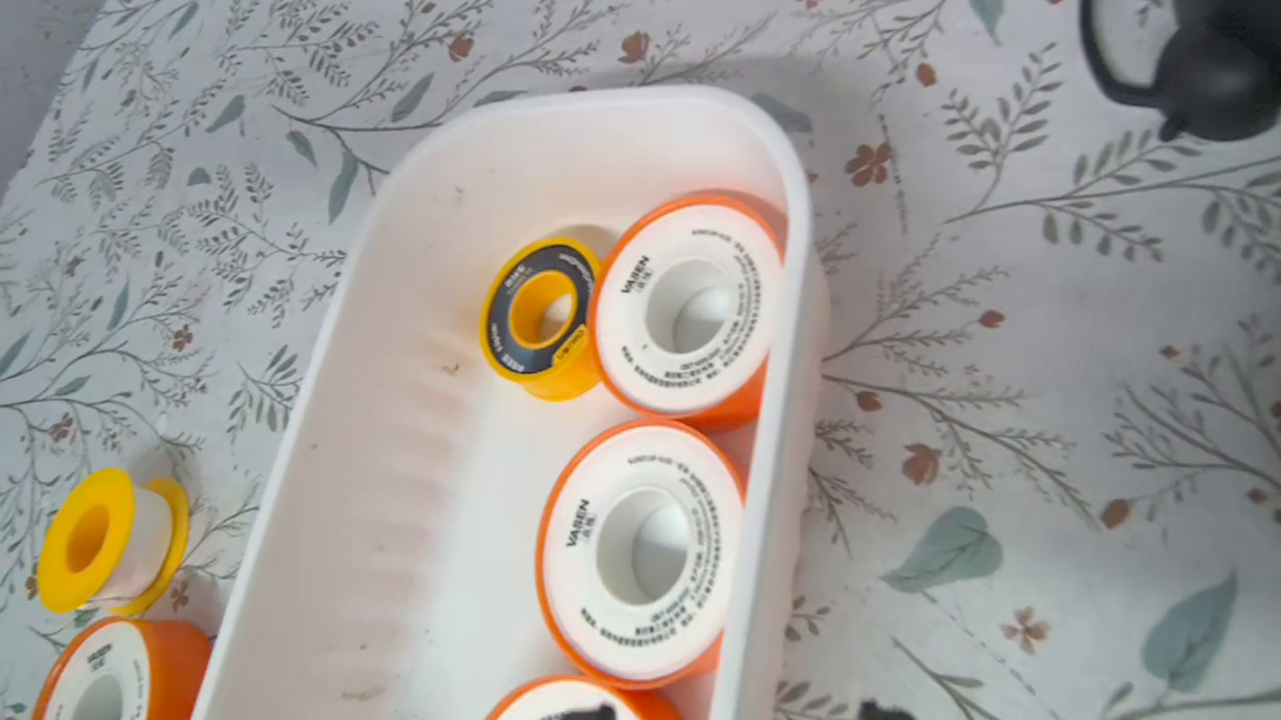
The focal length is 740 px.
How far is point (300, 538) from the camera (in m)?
0.23
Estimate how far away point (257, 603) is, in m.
0.23
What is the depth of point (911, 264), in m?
0.25
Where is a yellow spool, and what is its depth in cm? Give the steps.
Pixel: (537, 350)
Edges: (541, 240), (541, 398)
Size in the image = 398 - 240 = 158 px
Real size ≈ 5.7 cm
Distance from the camera = focal length · real size / size in the image = 740 · 5.7 / 158 = 26.7 cm
